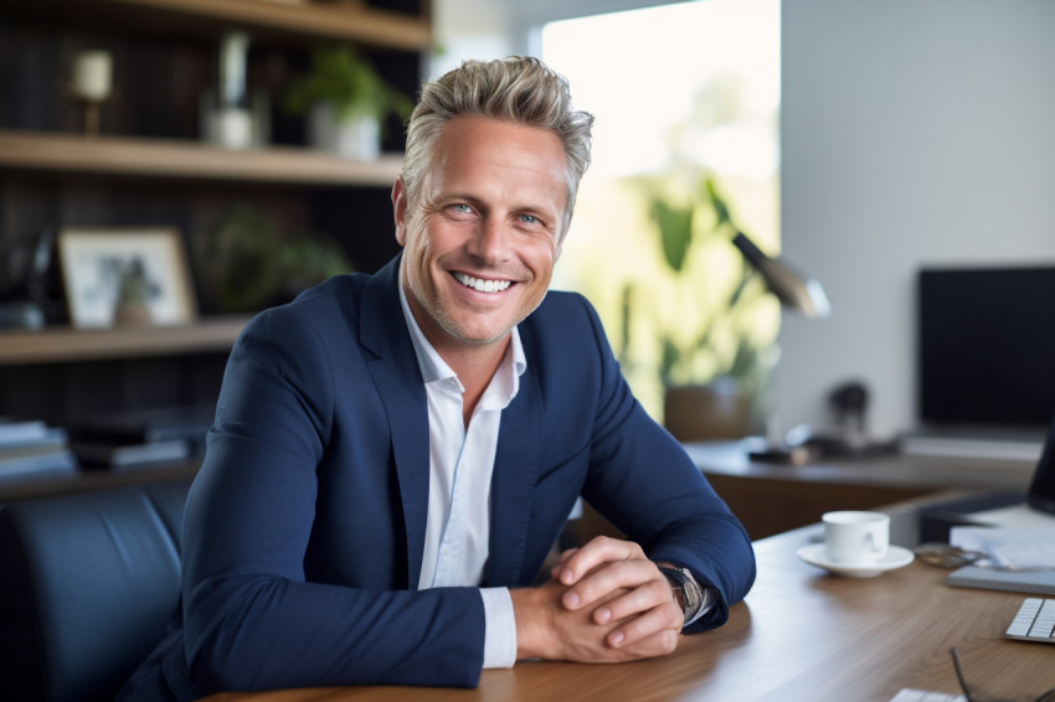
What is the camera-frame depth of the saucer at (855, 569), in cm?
154.1
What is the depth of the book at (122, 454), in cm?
308.6
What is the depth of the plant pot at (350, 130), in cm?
362.9
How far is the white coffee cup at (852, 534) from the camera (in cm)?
154.8
